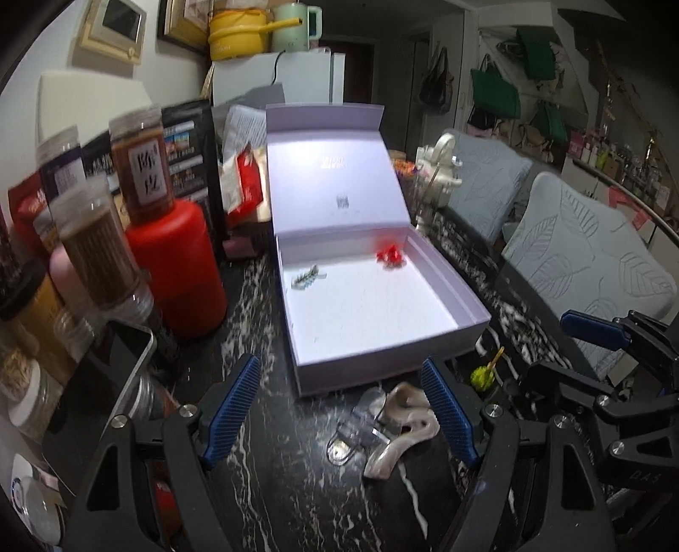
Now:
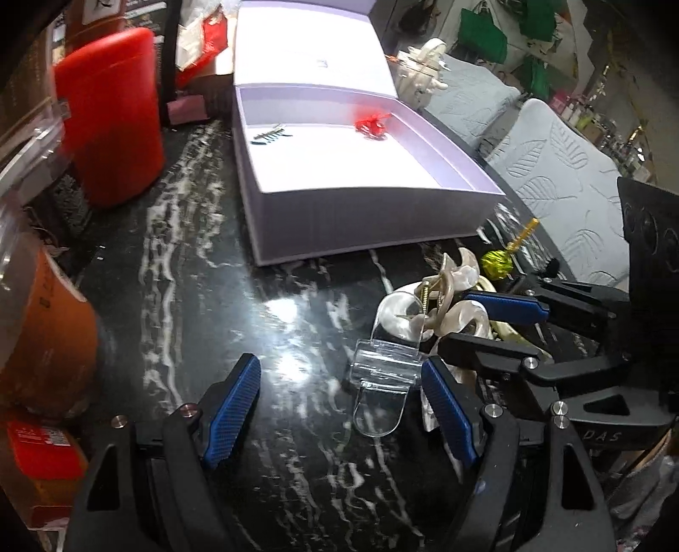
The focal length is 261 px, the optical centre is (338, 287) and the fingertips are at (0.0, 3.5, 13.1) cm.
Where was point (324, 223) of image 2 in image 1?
[346, 369]
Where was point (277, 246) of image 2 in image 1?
[312, 385]
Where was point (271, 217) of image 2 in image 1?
[306, 373]
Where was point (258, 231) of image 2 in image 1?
[298, 375]
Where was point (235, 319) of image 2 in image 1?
[284, 429]
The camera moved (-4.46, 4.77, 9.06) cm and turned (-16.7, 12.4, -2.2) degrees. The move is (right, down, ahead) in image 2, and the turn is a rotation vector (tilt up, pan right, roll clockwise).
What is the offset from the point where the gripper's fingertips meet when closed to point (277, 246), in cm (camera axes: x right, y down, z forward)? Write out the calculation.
In image 1: (312, 385)
Lens distortion: too large to triangulate
Depth ≈ 15.7 cm
Right of the camera = (x - centre x) × depth / focal length = (277 - 338) × 15.7 / 261 = -3.7 cm
Down from the camera = (y - centre y) × depth / focal length = (246 - 287) × 15.7 / 261 = -2.5 cm
From the fingertips = (right, down, depth) - fingertips = (-3.7, -2.5, 15.7) - (0.0, 3.5, 13.1) = (-3.7, -6.0, 2.6) cm
Between the fingers? no
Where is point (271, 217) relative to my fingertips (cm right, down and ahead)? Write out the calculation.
In image 1: (306, 373)
Lens distortion: too large to triangulate
Depth ≈ 13.5 cm
Right of the camera ≈ -3.6 cm
Down from the camera ≈ -3.8 cm
From the fingertips = (right, down, depth) - fingertips = (-3.6, -3.8, 13.5) - (0.0, 3.5, 13.1) = (-3.6, -7.3, 0.4) cm
Between the fingers? no
